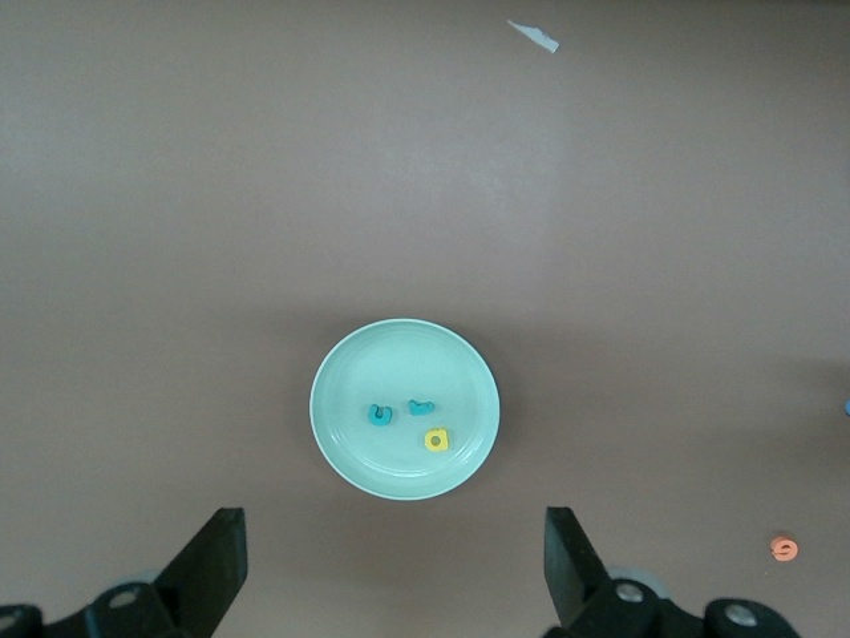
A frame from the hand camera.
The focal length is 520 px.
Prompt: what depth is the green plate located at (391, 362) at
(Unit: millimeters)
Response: 550

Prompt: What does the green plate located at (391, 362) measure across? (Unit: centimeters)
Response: 19.6

